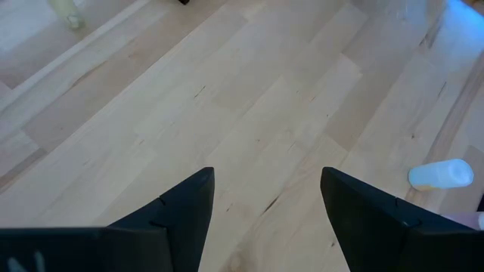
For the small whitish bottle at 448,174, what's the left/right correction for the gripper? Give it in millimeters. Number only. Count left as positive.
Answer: -225
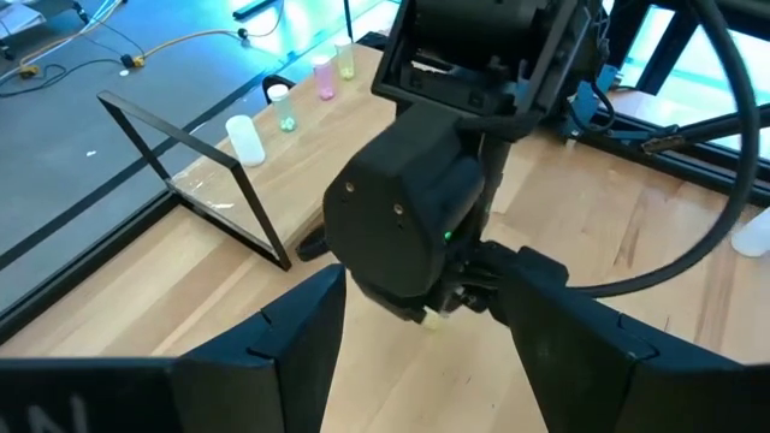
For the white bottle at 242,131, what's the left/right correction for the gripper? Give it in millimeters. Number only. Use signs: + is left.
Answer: 191
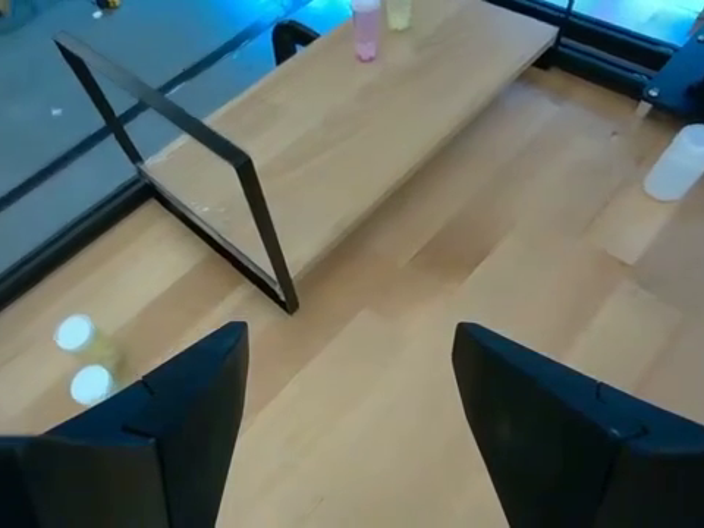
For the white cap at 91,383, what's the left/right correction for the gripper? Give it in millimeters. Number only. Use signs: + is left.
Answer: 155
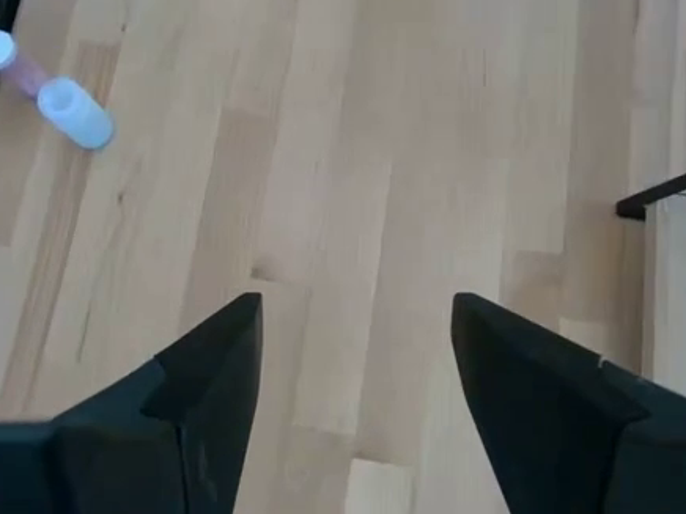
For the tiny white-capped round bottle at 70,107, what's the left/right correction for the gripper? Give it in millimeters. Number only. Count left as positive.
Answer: 171
